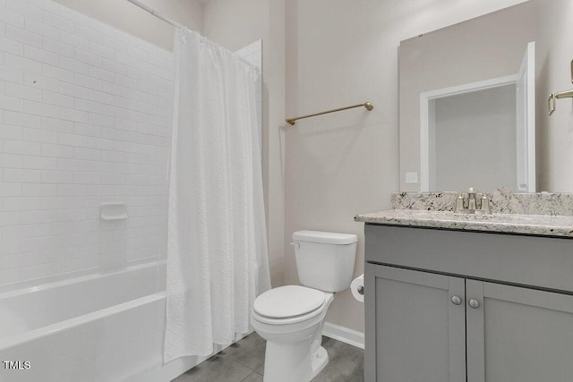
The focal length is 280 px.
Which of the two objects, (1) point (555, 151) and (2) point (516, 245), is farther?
(1) point (555, 151)

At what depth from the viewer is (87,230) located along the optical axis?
6.48 feet

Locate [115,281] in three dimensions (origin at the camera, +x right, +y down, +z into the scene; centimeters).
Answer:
(-122, 64, 203)

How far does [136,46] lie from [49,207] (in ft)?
4.46

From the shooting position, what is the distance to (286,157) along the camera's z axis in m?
2.31

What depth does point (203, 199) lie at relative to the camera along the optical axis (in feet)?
5.38

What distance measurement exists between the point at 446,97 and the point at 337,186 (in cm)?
85

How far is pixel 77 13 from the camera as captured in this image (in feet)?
6.37

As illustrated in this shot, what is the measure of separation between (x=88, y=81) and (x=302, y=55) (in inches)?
60.9

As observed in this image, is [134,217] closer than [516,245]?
No

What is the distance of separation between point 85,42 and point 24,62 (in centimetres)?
40

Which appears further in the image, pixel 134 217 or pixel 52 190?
pixel 134 217

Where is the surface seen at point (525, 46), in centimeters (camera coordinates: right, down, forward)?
(116, -70, 137)

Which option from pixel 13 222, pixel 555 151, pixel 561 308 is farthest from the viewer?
pixel 13 222

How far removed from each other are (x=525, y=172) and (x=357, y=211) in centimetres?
90

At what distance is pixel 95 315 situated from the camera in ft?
4.27

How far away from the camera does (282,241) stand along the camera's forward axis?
232cm

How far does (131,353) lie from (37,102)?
5.28 feet

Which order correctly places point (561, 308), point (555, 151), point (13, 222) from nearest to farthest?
1. point (561, 308)
2. point (555, 151)
3. point (13, 222)

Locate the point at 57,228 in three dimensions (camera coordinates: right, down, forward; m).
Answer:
(-1.49, 0.25, 1.85)

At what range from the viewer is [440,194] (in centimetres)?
157

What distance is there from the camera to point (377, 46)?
183 centimetres

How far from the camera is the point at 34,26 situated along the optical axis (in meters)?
1.76
